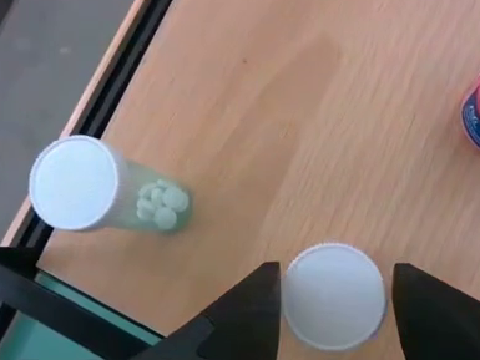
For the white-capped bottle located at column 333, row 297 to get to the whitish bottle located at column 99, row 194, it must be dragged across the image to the left.
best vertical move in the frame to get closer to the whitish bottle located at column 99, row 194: up
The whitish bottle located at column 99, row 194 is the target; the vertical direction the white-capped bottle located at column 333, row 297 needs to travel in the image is up.
